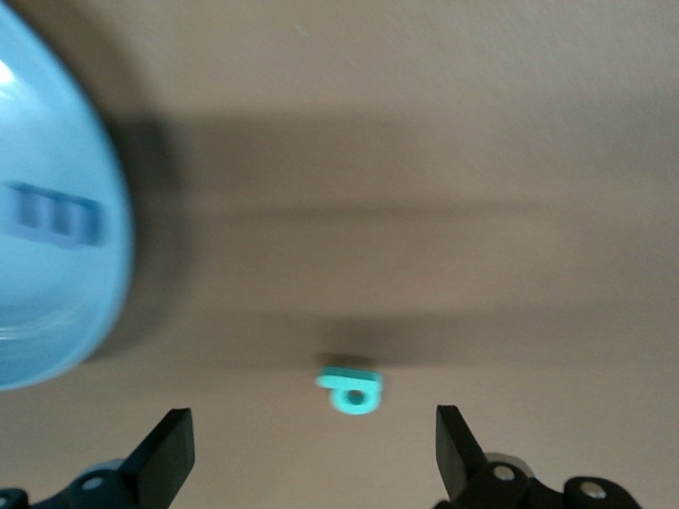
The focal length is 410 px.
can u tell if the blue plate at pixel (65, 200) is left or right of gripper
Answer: left
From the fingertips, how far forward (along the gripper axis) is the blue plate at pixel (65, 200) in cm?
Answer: 2.1
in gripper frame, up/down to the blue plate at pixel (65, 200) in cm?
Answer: 8.6 up
